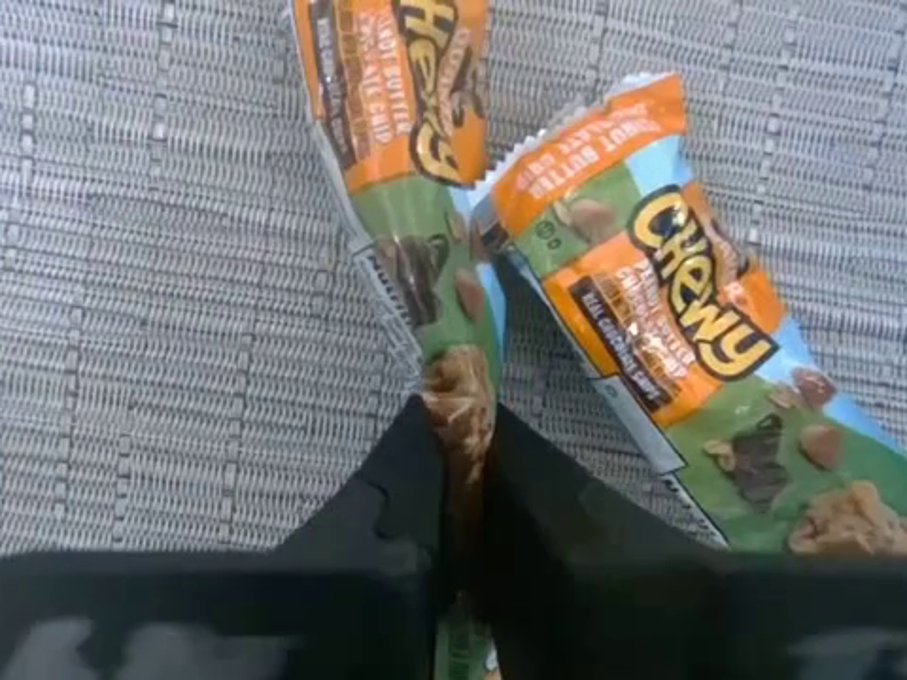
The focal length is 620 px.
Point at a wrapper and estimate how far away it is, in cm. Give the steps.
Position in the image: (798, 482)
Edge pixels: (622, 421), (788, 316)
Apparent span = √((788 − 622)² + (421 − 316)²) = 196 px
True span ≈ 3.2 cm
Depth = focal length × true span ÷ apparent span = 620 × 3.2 ÷ 196 = 10.1 cm
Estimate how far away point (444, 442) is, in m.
0.086
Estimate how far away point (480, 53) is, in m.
0.094
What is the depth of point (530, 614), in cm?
7.0
